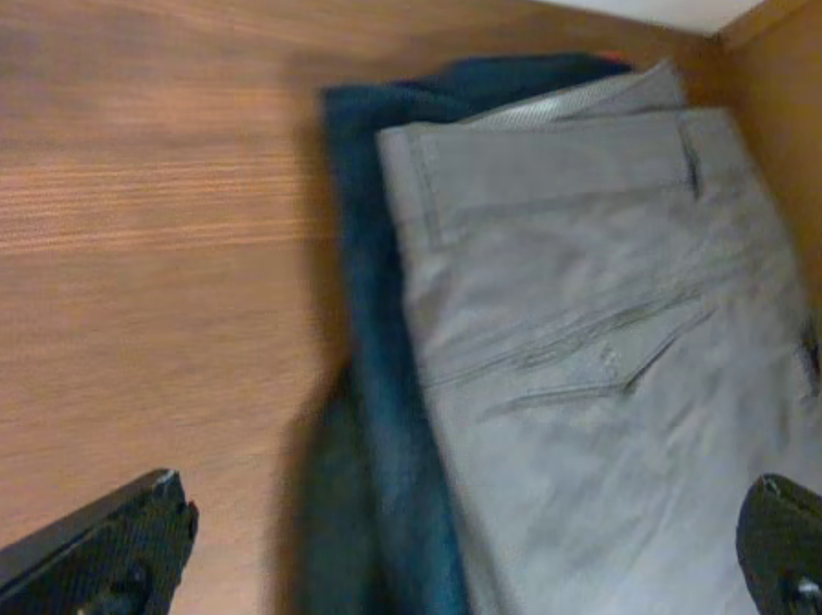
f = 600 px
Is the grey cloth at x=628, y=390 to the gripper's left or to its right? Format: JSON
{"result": "right"}

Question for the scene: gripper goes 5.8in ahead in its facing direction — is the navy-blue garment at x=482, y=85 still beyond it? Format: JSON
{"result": true}

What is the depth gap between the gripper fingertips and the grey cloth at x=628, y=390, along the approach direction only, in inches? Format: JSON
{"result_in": 6.4}

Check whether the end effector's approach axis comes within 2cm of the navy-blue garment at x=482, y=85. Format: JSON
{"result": false}

